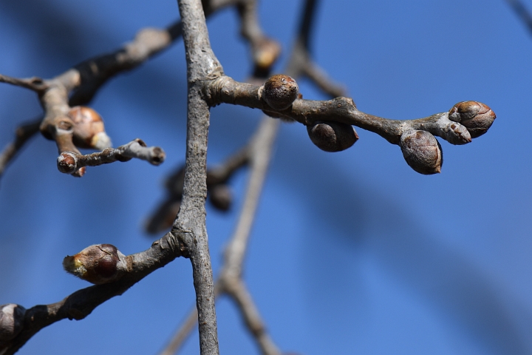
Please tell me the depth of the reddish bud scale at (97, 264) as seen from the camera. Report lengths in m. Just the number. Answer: 0.129
